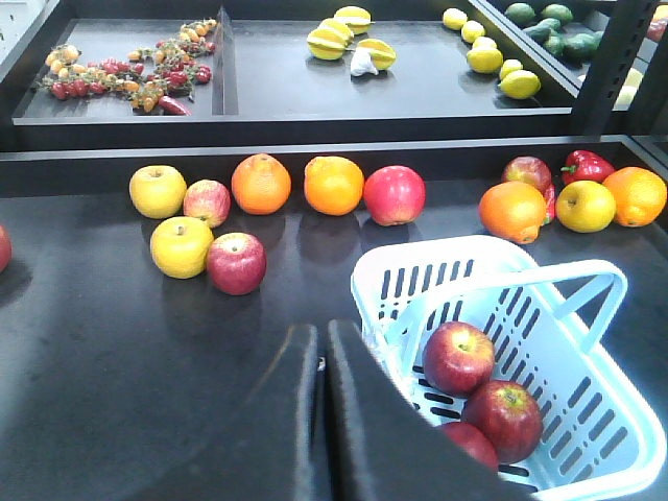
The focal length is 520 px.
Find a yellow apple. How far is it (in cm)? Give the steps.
Position in the image: (159, 187)
Edges: (158, 165), (158, 218)
Size in pixels = 218 − 165 = 53 px
Actual size ≈ 8.1 cm
Distance = focal length × actual size ÷ size in pixels = 520 × 8.1 ÷ 53 = 79.5 cm
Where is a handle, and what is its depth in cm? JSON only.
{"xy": [606, 276], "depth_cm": 42.8}
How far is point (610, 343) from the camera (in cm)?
65.4
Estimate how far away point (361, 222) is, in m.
0.81
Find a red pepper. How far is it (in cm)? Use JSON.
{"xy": [586, 164], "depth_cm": 86.2}
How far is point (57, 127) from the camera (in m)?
0.85
